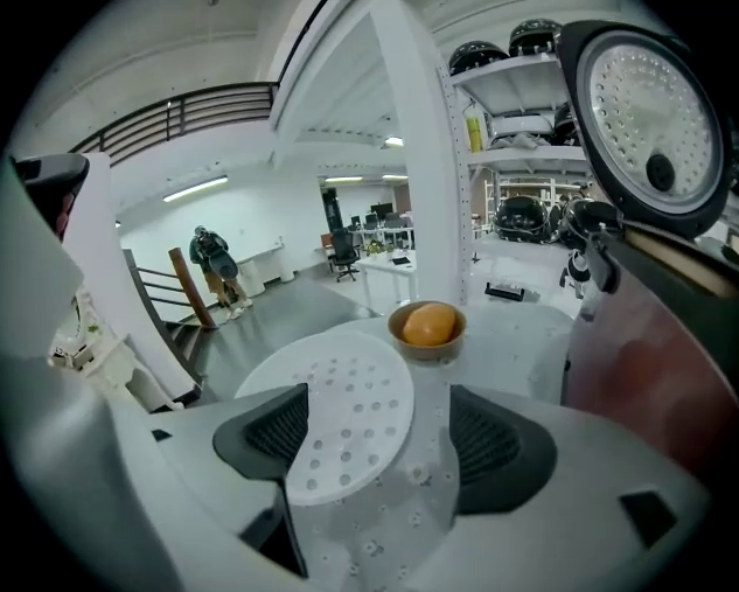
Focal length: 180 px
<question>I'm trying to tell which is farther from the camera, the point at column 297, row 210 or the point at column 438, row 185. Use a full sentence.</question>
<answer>Seen from the camera, of the point at column 297, row 210 and the point at column 438, row 185 the further one is the point at column 297, row 210.</answer>
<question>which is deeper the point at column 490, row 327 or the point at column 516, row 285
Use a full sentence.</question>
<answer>Between the point at column 516, row 285 and the point at column 490, row 327, the one that lies farther from the camera is the point at column 516, row 285.</answer>
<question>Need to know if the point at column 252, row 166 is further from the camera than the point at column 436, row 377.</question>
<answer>yes</answer>
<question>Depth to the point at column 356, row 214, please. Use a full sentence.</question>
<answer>The point at column 356, row 214 is at a depth of 6.033m.</answer>
